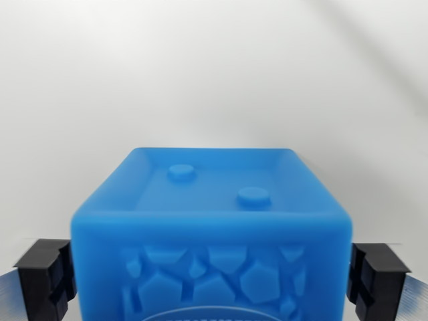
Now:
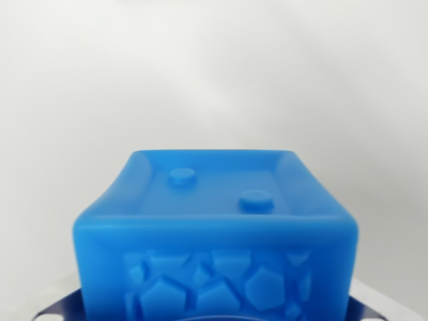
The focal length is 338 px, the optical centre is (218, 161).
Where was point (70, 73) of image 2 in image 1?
out of view
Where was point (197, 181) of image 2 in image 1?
moved
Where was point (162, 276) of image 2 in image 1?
moved
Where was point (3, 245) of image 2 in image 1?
out of view
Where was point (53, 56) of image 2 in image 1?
out of view
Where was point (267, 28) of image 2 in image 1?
out of view
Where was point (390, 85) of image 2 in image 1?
out of view
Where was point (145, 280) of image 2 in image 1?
moved
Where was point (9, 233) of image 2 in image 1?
out of view
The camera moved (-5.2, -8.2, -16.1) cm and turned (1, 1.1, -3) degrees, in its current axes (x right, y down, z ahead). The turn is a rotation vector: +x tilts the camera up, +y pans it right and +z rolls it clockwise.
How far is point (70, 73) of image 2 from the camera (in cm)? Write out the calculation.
Match in image 1: out of view, so can't triangulate
Estimated depth ≈ 22.9 cm
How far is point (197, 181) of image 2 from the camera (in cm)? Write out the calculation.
Match in image 1: it moved, so can't triangulate
Estimated depth ≈ 9.2 cm
